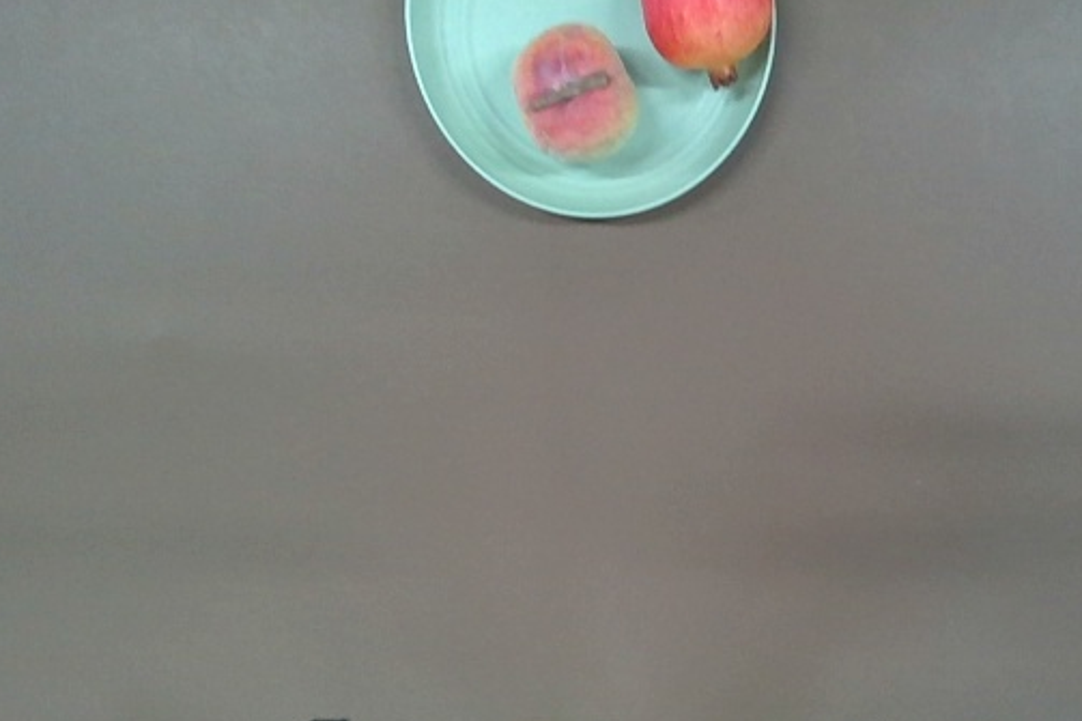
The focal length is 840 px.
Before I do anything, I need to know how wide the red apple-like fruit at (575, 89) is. 2.5 in
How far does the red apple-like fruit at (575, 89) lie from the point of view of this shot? 18.7 in
